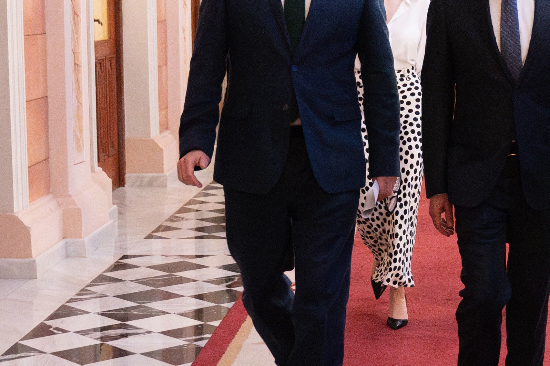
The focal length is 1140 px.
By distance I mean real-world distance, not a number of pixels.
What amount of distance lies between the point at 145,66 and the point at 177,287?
12.1ft

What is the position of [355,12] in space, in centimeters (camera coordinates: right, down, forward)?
(23, -50, 331)

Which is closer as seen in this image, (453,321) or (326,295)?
(326,295)

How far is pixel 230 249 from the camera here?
338 centimetres

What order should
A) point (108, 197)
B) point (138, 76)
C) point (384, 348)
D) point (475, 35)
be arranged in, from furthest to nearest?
point (138, 76)
point (108, 197)
point (384, 348)
point (475, 35)

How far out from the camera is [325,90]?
10.7 ft

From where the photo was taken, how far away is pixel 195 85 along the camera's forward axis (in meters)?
3.33

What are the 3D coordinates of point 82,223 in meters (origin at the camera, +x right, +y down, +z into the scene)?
(-1.11, 0.23, 6.77)

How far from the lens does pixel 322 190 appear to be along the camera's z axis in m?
3.27

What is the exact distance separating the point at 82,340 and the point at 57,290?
954mm

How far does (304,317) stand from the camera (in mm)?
3312

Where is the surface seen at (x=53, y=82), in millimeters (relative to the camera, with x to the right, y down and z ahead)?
(-1273, -589, 6696)

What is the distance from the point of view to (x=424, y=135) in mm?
3415

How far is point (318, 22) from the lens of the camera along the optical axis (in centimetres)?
326

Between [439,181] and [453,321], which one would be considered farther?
[453,321]

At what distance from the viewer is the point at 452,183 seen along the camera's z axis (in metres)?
3.31

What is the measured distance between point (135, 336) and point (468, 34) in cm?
244

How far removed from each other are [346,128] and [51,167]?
376 centimetres

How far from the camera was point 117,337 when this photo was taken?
5.11 metres

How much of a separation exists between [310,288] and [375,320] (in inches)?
80.0

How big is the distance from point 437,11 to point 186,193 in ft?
19.8

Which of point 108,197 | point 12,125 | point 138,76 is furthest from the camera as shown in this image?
point 138,76

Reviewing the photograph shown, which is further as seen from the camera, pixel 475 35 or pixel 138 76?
pixel 138 76
